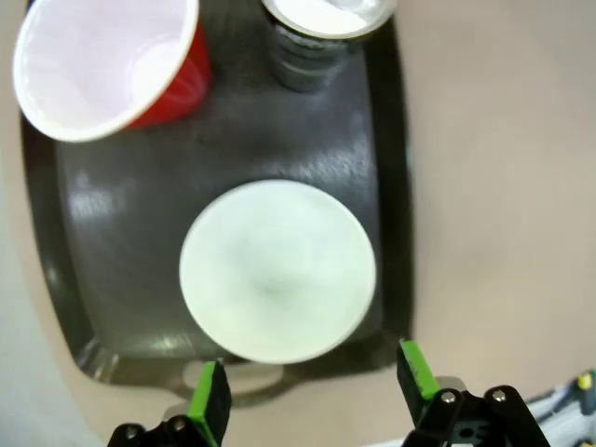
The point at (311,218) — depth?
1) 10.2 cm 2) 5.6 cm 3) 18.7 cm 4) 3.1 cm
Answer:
3) 18.7 cm
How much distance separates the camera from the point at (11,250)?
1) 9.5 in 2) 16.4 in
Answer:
1) 9.5 in
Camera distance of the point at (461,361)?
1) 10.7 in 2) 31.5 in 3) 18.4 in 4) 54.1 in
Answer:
1) 10.7 in
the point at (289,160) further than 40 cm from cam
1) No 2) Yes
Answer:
1) No
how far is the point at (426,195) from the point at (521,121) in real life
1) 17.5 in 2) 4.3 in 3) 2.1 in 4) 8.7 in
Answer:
2) 4.3 in
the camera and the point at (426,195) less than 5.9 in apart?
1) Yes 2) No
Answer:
2) No
